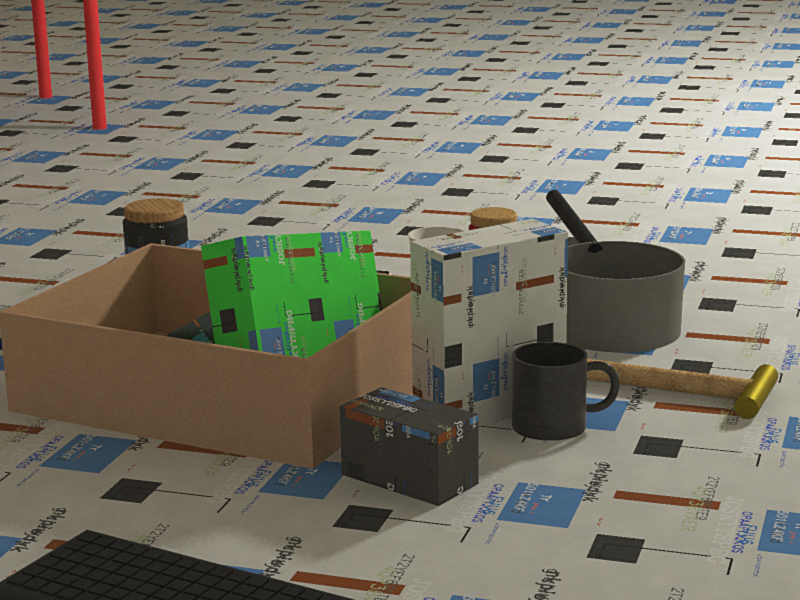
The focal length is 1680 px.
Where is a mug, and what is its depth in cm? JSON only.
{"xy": [554, 390], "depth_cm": 179.6}
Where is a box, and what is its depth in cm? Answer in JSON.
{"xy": [410, 445], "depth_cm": 166.4}
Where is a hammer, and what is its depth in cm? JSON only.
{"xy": [698, 383], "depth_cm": 191.9}
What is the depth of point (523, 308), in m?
1.845
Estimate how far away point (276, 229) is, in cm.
263.8
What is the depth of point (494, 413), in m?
1.862
